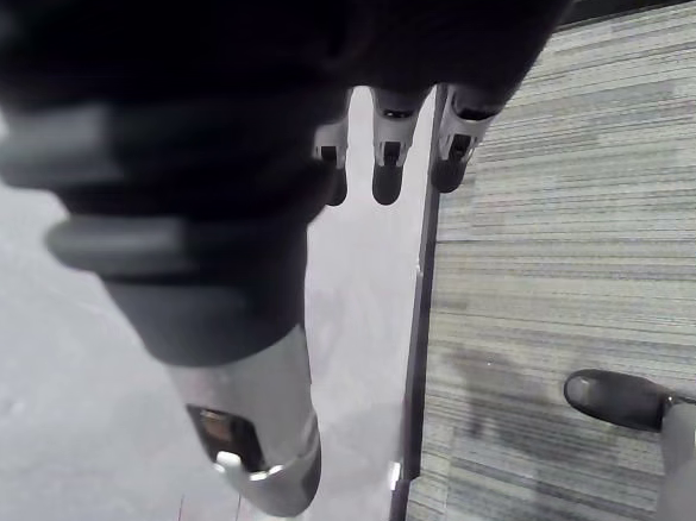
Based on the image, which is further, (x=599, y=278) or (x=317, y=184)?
(x=599, y=278)

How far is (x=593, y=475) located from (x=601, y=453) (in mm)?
32

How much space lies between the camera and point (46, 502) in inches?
7.08

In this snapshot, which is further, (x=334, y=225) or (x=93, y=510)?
(x=334, y=225)

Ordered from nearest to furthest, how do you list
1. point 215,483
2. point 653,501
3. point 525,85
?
point 215,483, point 653,501, point 525,85

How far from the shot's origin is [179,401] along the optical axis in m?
0.252

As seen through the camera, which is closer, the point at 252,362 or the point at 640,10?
the point at 252,362

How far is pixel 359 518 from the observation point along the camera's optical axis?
461 mm

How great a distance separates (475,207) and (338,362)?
42.5cm

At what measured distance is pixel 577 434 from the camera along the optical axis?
1.683ft

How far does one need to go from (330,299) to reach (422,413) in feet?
1.136

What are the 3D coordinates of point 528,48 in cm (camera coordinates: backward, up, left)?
(-7.4, 4.2, -3.5)

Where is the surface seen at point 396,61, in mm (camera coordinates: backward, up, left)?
(-67, 36, -9)

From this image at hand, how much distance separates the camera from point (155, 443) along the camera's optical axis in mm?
234

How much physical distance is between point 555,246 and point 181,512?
620 millimetres

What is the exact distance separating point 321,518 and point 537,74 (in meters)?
0.814

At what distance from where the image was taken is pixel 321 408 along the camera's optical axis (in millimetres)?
404

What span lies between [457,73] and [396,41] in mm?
20

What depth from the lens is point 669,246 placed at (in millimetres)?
525

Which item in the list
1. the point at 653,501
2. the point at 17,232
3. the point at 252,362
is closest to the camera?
the point at 252,362

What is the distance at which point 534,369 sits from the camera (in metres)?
0.567

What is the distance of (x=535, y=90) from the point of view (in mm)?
696

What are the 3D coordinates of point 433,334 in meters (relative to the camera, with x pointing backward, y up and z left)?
(-0.666, -0.139, -0.160)
